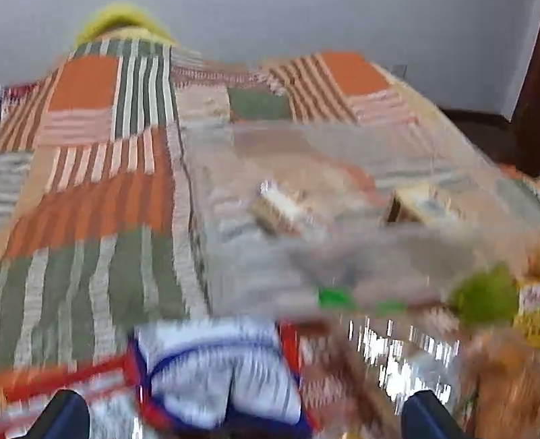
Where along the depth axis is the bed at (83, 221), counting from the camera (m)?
From the viewpoint of this photo, the bed at (83, 221) is 0.362m away.
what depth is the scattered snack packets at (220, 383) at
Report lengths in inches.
The estimated depth of the scattered snack packets at (220, 383) from the camera is 7.7in.
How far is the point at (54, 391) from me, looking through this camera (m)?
The depth of the point at (54, 391) is 0.188m.
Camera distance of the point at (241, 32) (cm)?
Measured from the camera, the point at (241, 32) is 158.7cm away.
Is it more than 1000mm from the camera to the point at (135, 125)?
no
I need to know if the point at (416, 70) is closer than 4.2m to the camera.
yes
